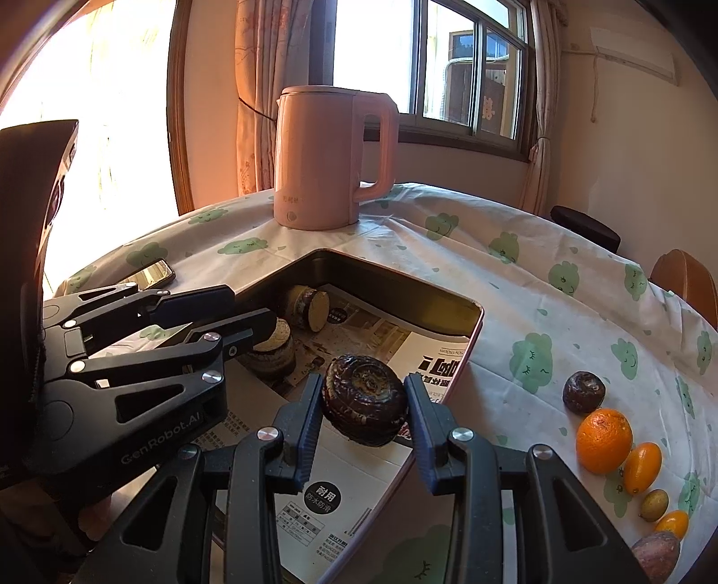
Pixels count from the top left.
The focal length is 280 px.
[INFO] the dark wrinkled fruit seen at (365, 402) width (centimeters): 3.5
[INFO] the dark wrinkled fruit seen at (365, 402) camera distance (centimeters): 9.7
